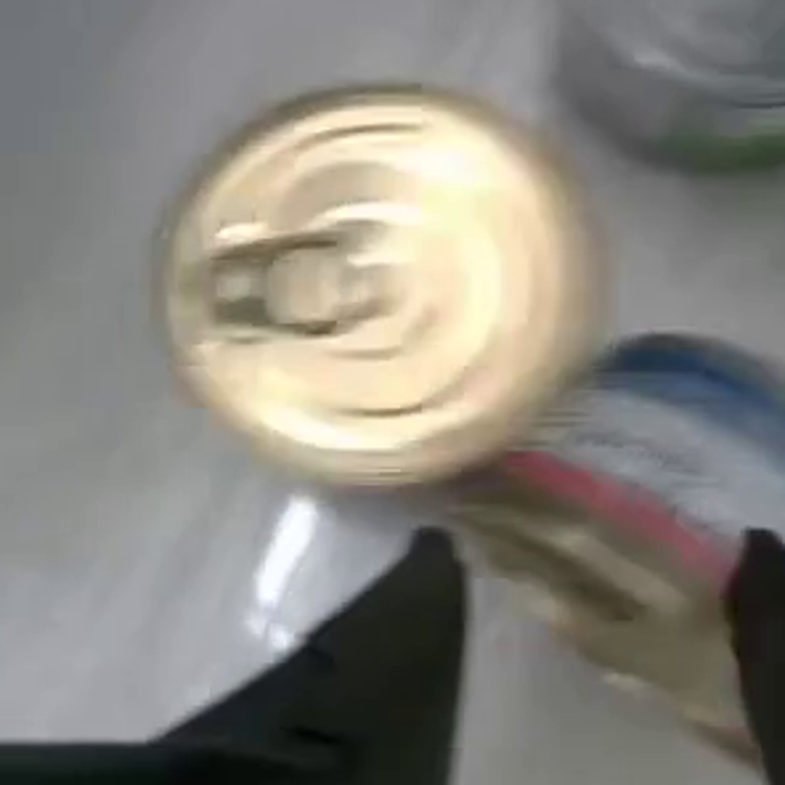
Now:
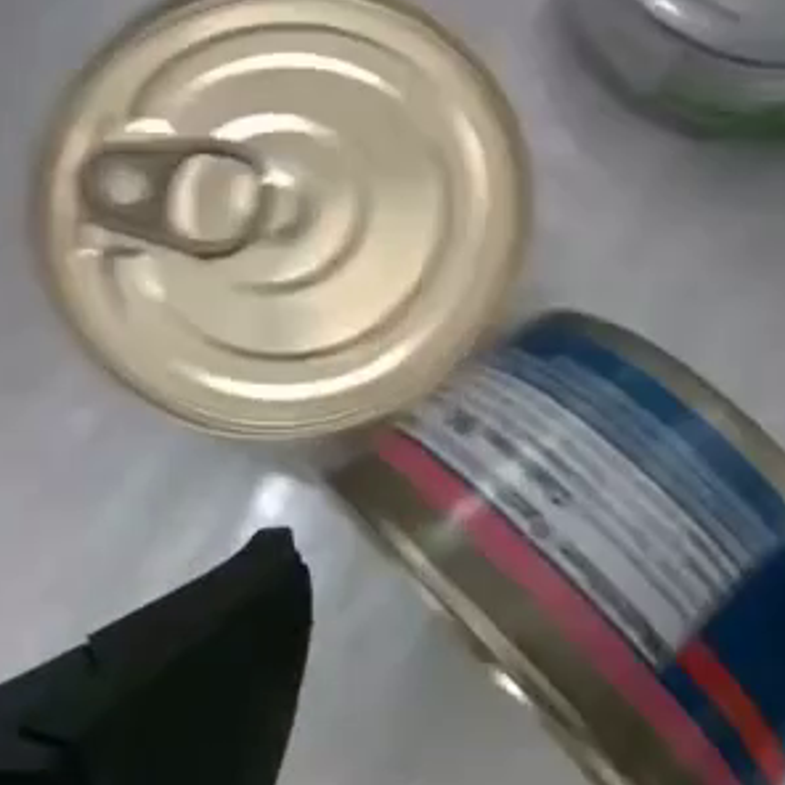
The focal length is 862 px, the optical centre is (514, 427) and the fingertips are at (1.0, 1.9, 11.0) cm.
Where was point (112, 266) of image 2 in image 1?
[233, 355]
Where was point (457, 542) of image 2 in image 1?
[612, 524]
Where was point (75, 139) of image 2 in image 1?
[185, 251]
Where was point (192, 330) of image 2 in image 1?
[311, 399]
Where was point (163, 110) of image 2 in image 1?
[254, 214]
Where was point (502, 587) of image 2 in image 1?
[662, 559]
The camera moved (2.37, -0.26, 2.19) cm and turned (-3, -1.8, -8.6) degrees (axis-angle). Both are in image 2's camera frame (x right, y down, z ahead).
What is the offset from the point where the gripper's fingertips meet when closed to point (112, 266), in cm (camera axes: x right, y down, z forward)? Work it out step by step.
Match in image 1: (233, 355)
Lens distortion: small
Without the rotation = (233, 355) rotated by (3, 1.8, 8.6) degrees = (278, 271)
Shift in x = 278 − 112 = 166 px
Pixels from centre = 278 − 514 = -236 px
Depth = (focal length × move right − pixels from centre × move ahead) / shift = (862 × 2.37 − (-236) × 2.19) / 166 = (2042.94 − (-516.84)) / 166 = 2559.78 / 166 = 15.4 cm
Right of the camera = (x − centre x) × depth / focal length = (112 − 514) × 15.4 / 862 = -7.2 cm
Down from the camera = (y − centre y) × depth / focal length = (266 − 427) × 15.4 / 862 = -2.9 cm
Offset = (right, down, depth) − fingertips = (-7.2, -2.9, 15.4) − (1.0, 1.9, 11.0) = (-8.2, -4.8, 4.4) cm
Between the fingers? no
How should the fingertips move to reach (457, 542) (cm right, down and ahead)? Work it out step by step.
Match in image 1: (612, 524)
Lens distortion: small
Without the rotation = (612, 524) rotated by (3, 1.8, 8.6) degrees = (627, 495)
Shift in x = 627 − 457 = 170 px
Pixels from centre = 627 − 514 = 113 px
Depth = (focal length × move right − pixels from centre × move ahead) / shift = (862 × 2.37 − 113 × 2.19) / 170 = (2042.94 − 247.47) / 170 = 1795.47 / 170 = 10.6 cm
Right of the camera = (x − centre x) × depth / focal length = (457 − 514) × 10.6 / 862 = -0.7 cm
Down from the camera = (y − centre y) × depth / focal length = (542 − 427) × 10.6 / 862 = 1.4 cm
Offset = (right, down, depth) − fingertips = (-0.7, 1.4, 10.6) − (1.0, 1.9, 11.0) = (-1.7, -0.5, -0.4) cm
Between the fingers? yes
